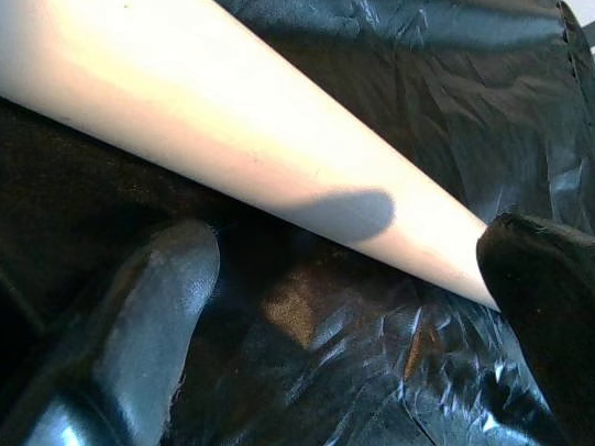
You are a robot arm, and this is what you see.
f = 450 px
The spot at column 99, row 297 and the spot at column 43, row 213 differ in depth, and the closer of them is the spot at column 99, row 297.
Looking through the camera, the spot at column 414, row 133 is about 17 cm away.
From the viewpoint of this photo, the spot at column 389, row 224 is 12 cm away.
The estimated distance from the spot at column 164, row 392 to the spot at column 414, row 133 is 13 cm.
